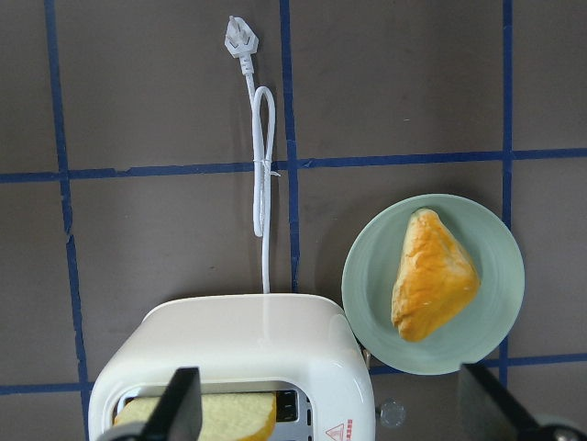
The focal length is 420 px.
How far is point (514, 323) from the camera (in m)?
0.49
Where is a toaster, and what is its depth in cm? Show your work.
Pixel: (288, 344)
Endpoints: (105, 367), (366, 367)
Size in pixels = 366 - 105 = 261 px
True size: about 20.7 cm
Distance from the camera = focal length * true size / size in pixels = 420 * 20.7 / 261 = 33.3 cm
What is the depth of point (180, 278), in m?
0.47
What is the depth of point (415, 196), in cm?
46.8
